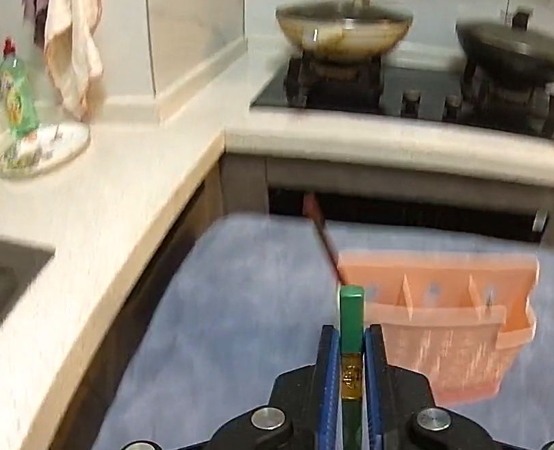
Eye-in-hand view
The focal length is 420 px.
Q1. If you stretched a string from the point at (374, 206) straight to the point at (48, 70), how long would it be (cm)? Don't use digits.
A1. seventy-three centimetres

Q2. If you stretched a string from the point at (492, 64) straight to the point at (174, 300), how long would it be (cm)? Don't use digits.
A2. eighty centimetres

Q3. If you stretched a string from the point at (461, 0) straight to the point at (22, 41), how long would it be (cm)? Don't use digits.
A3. one hundred fifteen centimetres

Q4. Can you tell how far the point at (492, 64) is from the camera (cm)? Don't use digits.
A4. eighty centimetres

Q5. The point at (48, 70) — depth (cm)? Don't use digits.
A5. seventy-two centimetres

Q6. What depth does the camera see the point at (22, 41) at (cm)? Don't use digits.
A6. seventy-four centimetres

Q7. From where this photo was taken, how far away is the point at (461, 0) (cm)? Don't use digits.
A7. one hundred two centimetres

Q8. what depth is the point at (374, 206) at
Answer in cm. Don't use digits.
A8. eighty-two centimetres

